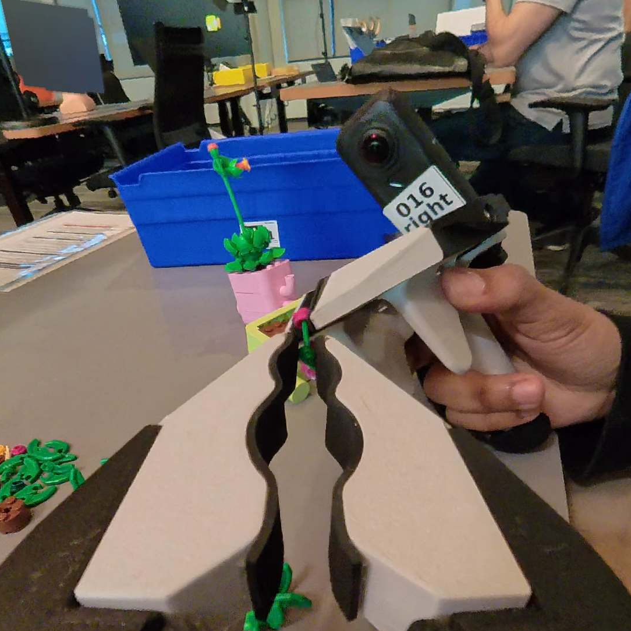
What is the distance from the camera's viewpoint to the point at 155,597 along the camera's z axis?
0.06 metres

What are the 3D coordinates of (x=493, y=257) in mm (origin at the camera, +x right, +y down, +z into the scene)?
(103, -30, 277)

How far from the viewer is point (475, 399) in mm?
218

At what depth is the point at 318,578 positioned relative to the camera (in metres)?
0.19

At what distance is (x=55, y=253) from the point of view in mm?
635

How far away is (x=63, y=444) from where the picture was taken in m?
0.28

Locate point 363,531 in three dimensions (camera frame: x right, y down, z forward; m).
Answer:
(0.008, 0.034, 0.069)

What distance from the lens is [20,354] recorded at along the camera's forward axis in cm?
39.5

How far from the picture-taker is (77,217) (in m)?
0.80

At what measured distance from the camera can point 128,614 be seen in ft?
0.19

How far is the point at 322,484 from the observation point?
237 mm

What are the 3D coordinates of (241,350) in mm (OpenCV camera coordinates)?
(-58, 31, 369)
